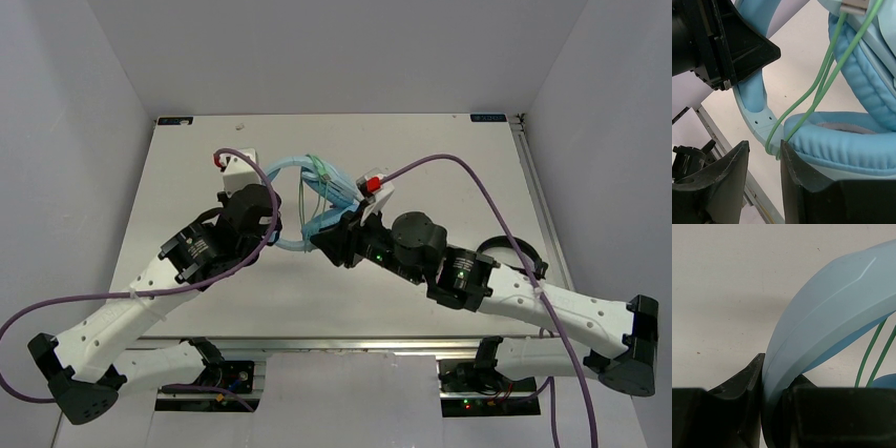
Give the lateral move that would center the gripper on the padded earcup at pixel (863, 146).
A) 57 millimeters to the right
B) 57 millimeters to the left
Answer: A) 57 millimeters to the right
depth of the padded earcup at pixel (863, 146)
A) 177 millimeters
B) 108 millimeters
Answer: B) 108 millimeters
